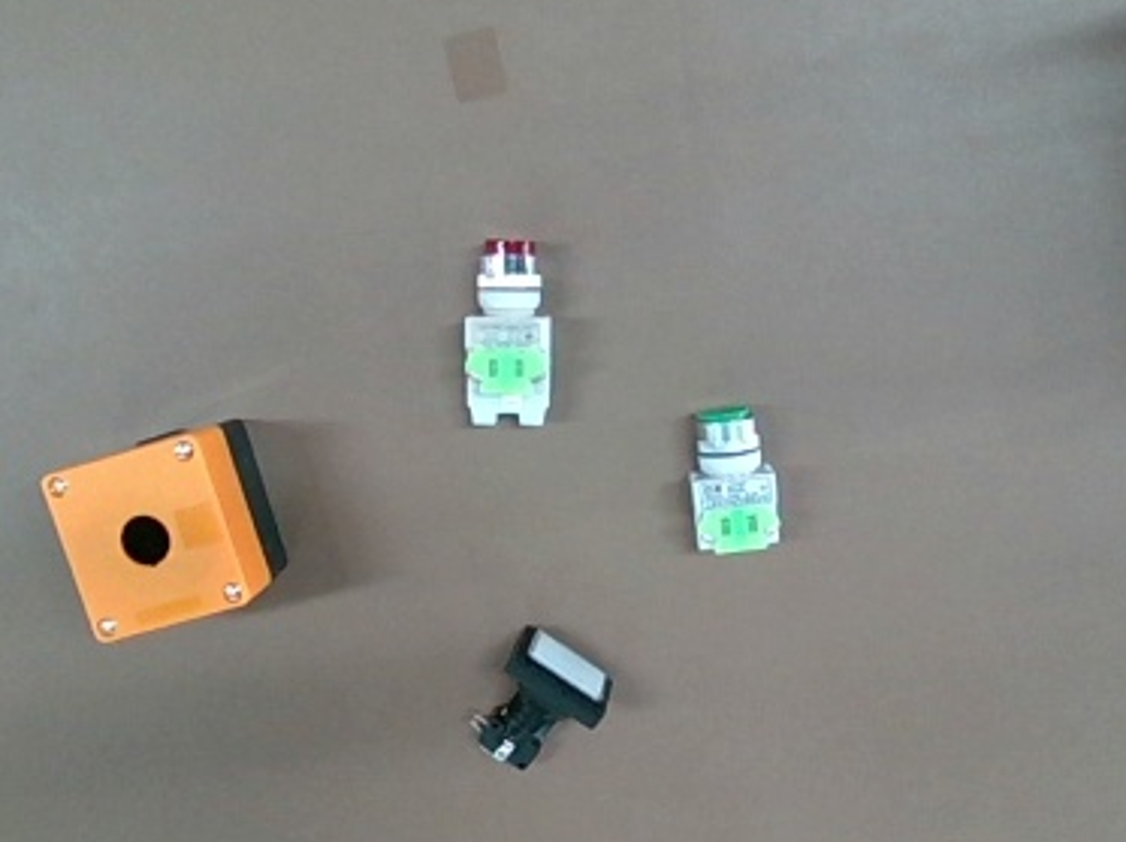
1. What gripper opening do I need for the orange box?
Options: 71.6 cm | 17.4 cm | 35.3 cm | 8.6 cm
8.6 cm
